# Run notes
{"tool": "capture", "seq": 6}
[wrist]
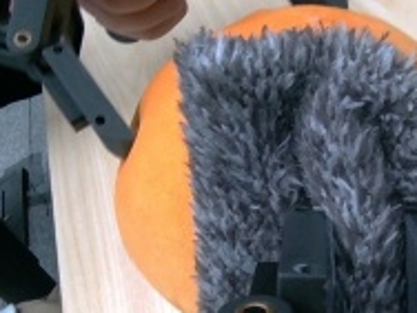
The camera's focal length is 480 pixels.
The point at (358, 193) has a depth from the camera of eight centimetres.
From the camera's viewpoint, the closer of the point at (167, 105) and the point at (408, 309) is the point at (408, 309).
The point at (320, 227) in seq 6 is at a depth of eight centimetres.
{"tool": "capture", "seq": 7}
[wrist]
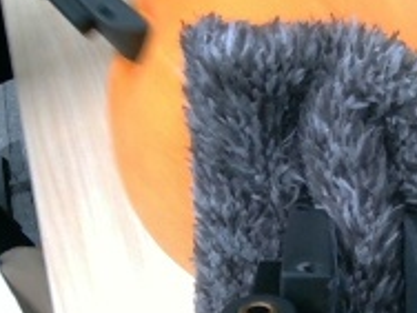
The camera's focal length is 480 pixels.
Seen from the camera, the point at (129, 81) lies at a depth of fifteen centimetres.
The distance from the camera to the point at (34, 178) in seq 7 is twenty-nine centimetres.
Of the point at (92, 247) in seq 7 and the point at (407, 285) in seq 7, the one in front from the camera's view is the point at (407, 285) in seq 7.
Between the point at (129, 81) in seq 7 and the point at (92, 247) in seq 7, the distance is eleven centimetres.
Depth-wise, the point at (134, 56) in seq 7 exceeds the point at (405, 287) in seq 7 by seven centimetres.
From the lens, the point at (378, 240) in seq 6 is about eight centimetres away.
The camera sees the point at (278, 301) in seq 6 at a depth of seven centimetres.
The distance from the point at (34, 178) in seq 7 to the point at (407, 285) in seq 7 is twenty-five centimetres.
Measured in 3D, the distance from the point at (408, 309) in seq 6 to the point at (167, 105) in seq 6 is ten centimetres.
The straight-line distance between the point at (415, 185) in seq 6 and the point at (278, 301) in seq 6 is three centimetres.
